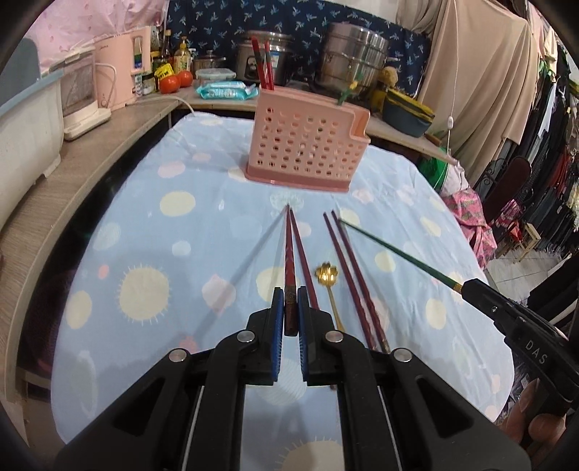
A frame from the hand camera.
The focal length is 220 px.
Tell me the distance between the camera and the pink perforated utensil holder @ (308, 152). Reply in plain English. Measured from the camera, the pink perforated utensil holder @ (308, 152) is 13 in away.
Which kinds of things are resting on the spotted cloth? A pink perforated container, chopsticks and a gold flower-shaped spoon
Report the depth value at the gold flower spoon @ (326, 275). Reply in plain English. The distance between the lens and the gold flower spoon @ (326, 275) is 10 in.
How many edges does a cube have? Twelve edges
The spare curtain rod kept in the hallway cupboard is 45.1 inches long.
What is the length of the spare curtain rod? 45.1 inches
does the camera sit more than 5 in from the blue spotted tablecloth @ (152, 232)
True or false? True.
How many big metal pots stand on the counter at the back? There are two big metal pots.
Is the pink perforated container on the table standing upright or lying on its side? It is standing upright.
